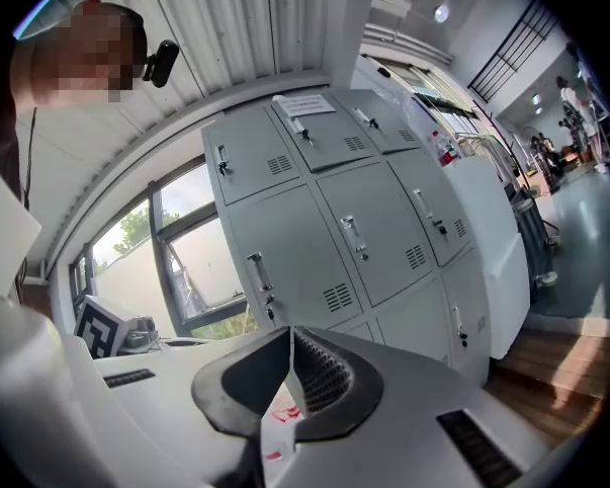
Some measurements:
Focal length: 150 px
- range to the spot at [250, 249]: 417 mm
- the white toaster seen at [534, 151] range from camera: white toaster not visible
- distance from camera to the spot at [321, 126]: 506 mm
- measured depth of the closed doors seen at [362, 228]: 448 mm
